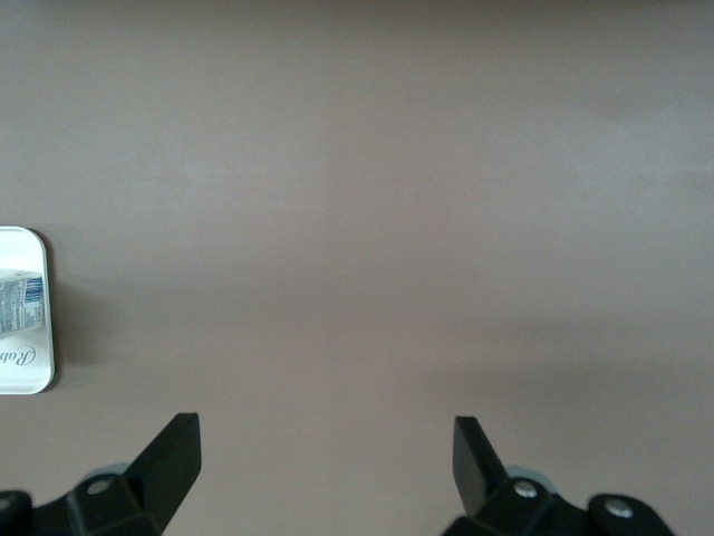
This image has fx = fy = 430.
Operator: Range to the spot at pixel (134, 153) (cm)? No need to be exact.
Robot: 54 centimeters or so.
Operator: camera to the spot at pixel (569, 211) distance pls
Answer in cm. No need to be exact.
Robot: Its depth is about 53 centimeters.
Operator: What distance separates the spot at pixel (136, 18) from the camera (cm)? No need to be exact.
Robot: It's about 52 centimeters away.
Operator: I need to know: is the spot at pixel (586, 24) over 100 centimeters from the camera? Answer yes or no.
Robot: no
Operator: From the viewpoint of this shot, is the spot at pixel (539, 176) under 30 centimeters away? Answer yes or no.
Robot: no
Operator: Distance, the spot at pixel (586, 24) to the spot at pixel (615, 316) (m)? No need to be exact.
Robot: Close to 0.36 meters.
